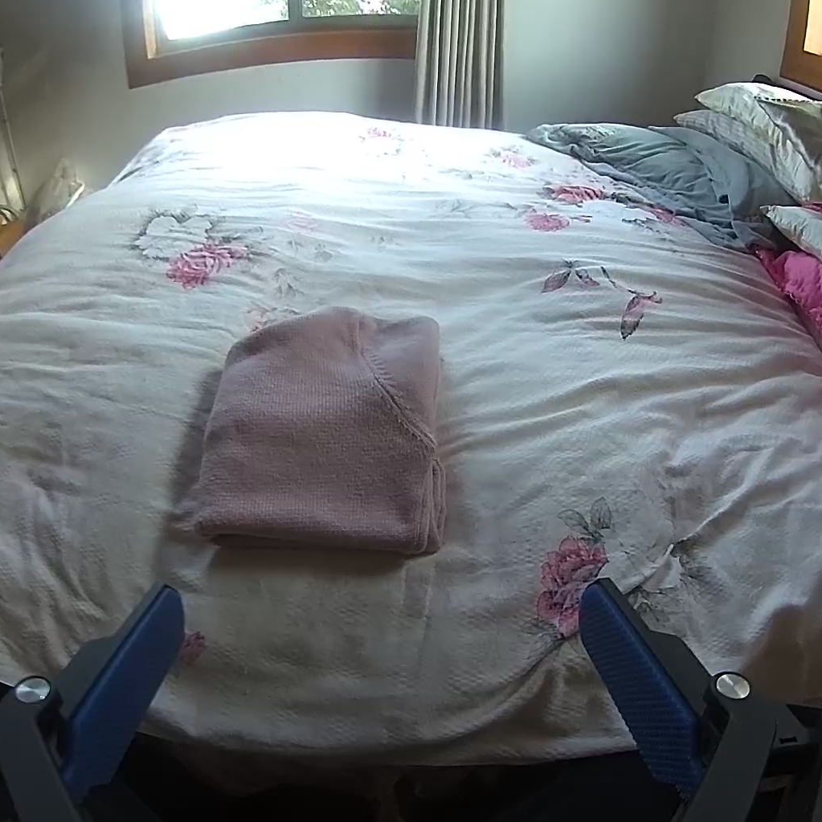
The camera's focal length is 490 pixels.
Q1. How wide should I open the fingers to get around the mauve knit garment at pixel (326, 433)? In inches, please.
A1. Approx. 8 inches

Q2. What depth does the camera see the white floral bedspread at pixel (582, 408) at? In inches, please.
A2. Approx. 20 inches

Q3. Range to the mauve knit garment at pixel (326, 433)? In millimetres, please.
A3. Approx. 430 millimetres

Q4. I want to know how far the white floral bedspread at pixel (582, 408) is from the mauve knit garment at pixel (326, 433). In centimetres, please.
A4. Approx. 27 centimetres

